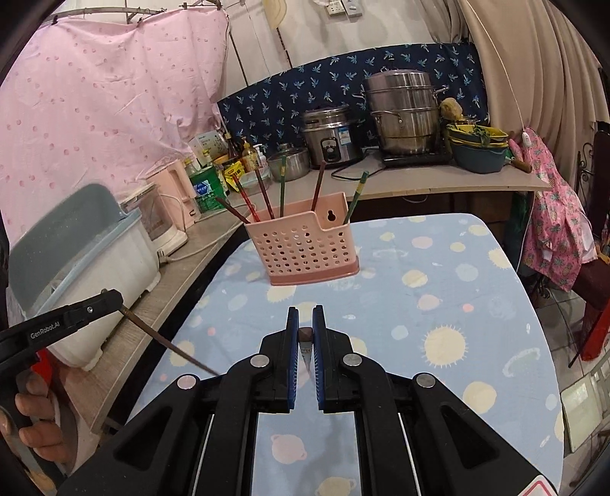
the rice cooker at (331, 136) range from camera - 870 mm.
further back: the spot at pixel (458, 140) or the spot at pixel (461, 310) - The spot at pixel (458, 140).
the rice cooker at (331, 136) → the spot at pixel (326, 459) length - 991 mm.
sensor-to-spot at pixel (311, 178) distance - 923 mm.
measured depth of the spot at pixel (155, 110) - 741 mm.
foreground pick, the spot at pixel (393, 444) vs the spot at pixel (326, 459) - The spot at pixel (393, 444).
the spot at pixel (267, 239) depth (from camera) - 433 mm.
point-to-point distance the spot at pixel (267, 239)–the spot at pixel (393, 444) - 411 mm.
